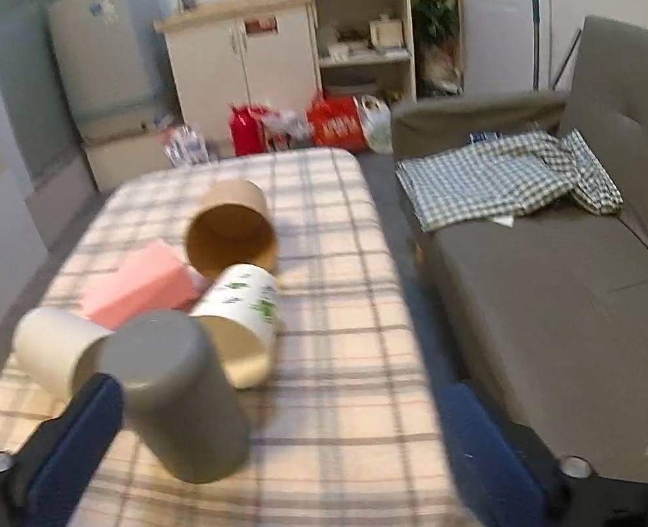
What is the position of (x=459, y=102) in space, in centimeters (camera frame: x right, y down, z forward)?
(38.1, -44.0, 101.3)

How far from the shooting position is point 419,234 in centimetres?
90.5

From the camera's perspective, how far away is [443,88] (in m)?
2.030

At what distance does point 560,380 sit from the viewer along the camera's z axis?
48.0 centimetres

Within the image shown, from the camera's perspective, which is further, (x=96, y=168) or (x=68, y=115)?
(x=96, y=168)

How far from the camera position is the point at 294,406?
0.274 meters

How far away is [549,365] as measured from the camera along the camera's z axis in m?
0.504

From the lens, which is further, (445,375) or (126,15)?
(126,15)

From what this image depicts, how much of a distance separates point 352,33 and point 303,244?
1.866 metres

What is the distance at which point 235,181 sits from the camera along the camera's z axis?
411 millimetres

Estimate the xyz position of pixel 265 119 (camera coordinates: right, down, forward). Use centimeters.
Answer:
(-24.0, -61.4, 164.0)

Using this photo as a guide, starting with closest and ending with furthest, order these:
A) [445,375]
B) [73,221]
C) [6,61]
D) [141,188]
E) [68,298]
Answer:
[68,298], [141,188], [445,375], [6,61], [73,221]

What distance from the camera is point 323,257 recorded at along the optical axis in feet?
1.352

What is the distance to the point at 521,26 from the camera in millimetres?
1239

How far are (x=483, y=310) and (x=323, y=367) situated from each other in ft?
1.342

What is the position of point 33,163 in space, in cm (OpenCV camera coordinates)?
(-128.8, -45.4, 143.0)

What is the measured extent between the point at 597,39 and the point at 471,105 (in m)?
0.434

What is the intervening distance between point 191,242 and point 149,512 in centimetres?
24.6

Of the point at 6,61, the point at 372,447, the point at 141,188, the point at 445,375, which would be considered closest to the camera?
the point at 372,447

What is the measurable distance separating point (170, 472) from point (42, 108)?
6.441 feet

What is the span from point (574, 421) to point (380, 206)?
116.8cm

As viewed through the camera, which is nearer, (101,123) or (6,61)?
(6,61)

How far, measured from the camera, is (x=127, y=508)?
206 millimetres
